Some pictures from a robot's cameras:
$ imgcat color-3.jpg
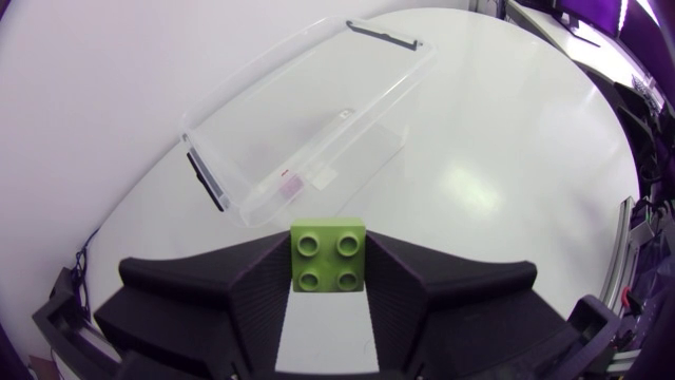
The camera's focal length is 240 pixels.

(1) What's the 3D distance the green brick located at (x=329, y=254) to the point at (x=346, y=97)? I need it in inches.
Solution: I get 15.1 inches.
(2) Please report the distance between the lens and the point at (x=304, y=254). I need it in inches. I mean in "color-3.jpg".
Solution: Depth: 3.7 inches.
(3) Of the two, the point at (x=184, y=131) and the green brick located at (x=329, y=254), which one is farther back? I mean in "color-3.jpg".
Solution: The point at (x=184, y=131) sits farther back.
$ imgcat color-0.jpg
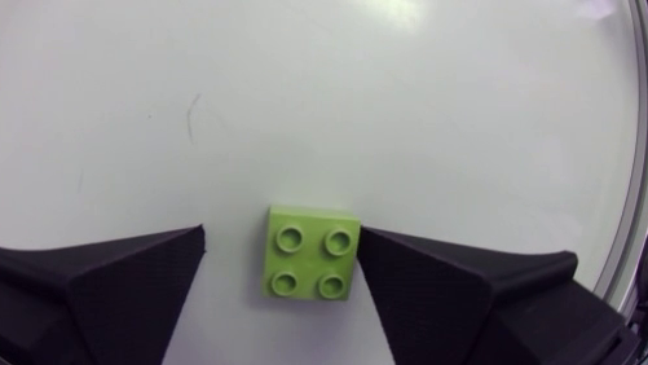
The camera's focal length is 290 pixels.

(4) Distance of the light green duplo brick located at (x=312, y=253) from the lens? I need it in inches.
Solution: Close to 3.8 inches.
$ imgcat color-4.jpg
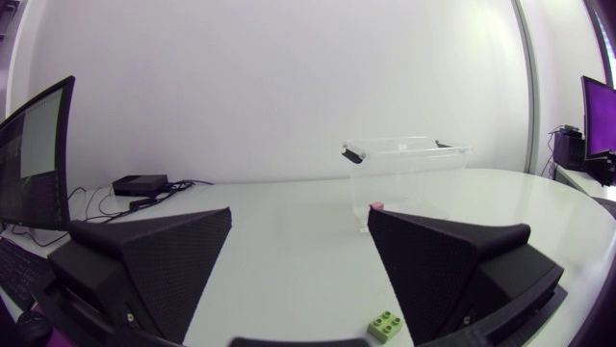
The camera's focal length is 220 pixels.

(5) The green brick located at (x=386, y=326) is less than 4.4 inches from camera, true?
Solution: no
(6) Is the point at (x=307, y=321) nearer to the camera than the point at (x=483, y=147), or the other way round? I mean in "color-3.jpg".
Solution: I'd say the point at (x=307, y=321).
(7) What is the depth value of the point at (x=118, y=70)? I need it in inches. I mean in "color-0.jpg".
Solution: Depth: 3.9 inches.
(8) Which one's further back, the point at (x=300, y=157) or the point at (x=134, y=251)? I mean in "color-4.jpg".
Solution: The point at (x=300, y=157), I'd say.
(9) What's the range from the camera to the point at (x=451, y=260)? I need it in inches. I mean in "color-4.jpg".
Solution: 1.8 inches from the camera.
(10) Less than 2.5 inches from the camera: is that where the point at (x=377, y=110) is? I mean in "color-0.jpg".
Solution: no
